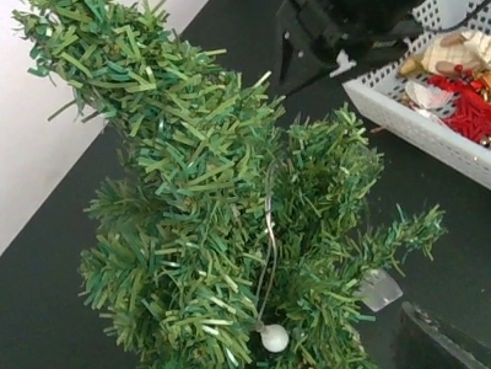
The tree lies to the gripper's right.
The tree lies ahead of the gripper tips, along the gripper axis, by twelve centimetres.
